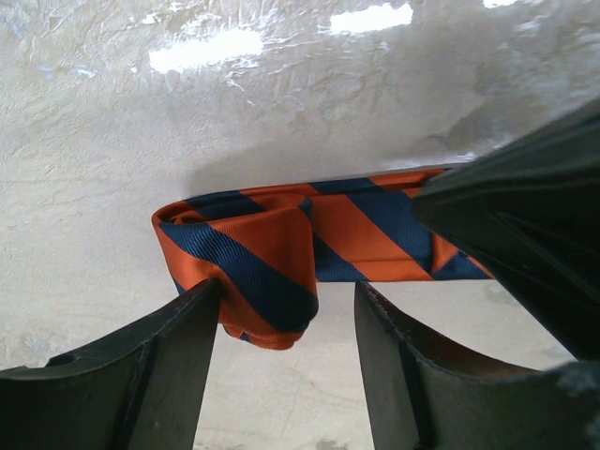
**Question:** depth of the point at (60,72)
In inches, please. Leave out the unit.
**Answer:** 6.3

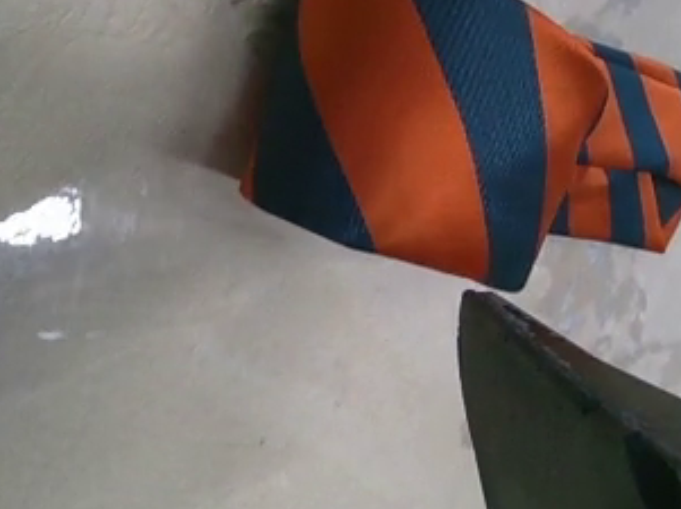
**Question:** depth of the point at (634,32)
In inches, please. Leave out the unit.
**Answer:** 12.1

